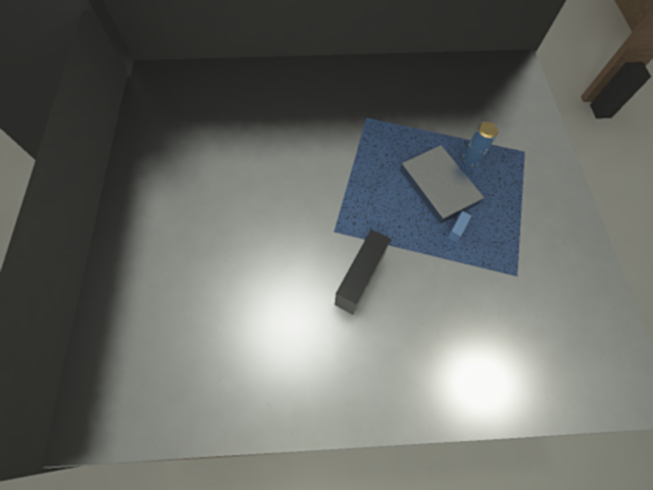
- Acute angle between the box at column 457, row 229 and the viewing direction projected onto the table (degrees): 30
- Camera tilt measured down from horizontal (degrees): 65
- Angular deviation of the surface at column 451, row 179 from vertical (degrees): 90
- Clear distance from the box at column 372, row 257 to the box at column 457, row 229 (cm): 17.5
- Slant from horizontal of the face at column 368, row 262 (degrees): 0
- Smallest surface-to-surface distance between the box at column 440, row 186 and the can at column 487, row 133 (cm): 4.3
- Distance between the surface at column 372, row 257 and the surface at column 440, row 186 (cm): 31.9
